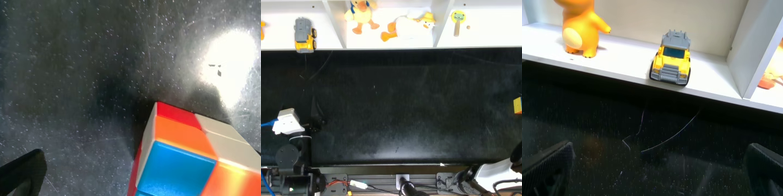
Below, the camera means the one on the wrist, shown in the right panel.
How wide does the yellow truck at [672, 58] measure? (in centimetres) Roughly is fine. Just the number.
5
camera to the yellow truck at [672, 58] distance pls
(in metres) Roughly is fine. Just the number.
0.27
